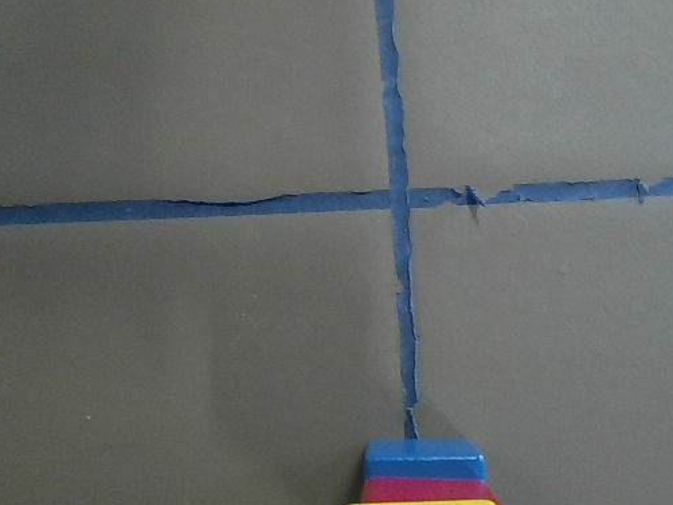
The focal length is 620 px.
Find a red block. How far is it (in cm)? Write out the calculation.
Location: (380, 489)
Opposite edges: (364, 485), (497, 498)
Size in pixels = sqrt((497 - 364)^2 + (498 - 485)^2) = 134 px
True size ≈ 5.1 cm
Distance = focal length * true size / size in pixels = 620 * 5.1 / 134 = 23.6 cm
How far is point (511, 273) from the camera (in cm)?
31.7
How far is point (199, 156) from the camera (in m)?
0.314
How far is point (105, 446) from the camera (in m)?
0.298
